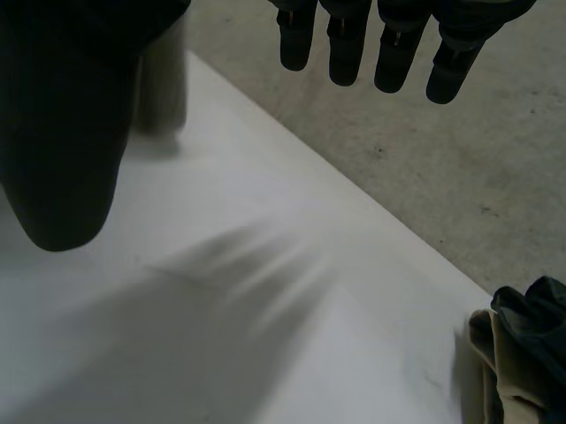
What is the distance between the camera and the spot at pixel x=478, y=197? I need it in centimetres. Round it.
approx. 58 cm

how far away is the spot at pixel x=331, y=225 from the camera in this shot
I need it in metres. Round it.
approx. 0.41 m

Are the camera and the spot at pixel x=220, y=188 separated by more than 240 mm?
yes

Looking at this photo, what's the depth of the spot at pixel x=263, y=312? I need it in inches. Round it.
approx. 9 in

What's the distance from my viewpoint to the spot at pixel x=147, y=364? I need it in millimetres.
approx. 157 mm

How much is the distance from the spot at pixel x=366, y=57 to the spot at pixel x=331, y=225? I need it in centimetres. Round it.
approx. 37 cm

